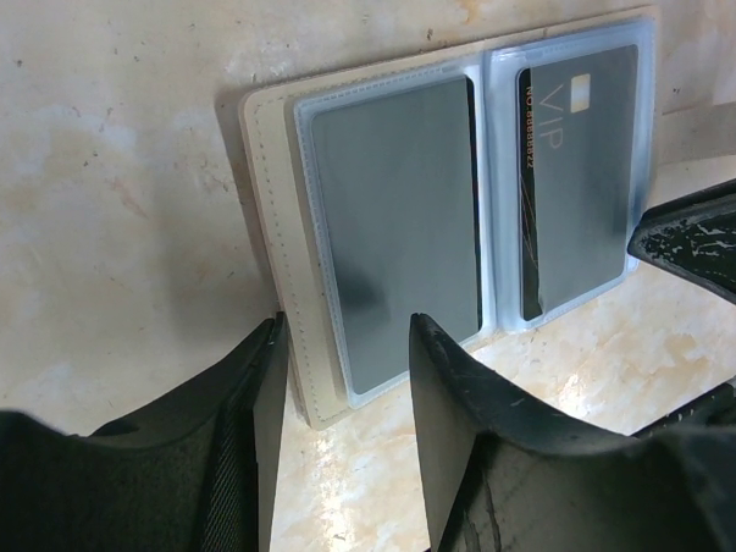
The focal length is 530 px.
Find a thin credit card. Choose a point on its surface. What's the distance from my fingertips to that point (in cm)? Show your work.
Where the fingertips would meet: pixel (346, 327), depth ≈ 14.9 cm
Thin credit card: pixel (576, 93), depth ≈ 16.7 cm
Forward = object depth − fingertip depth = 16.7 − 14.9 = 1.8 cm
Right of the fingertips ≈ 7.3 cm
Down from the fingertips ≈ -7.2 cm
Total distance = √(forward² + right² + down²) = √(1.8² + 7.3² + (-7.2)²) = 10.4 cm
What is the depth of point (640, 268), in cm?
23.1
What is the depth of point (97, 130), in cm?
11.7
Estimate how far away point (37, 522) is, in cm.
3.5
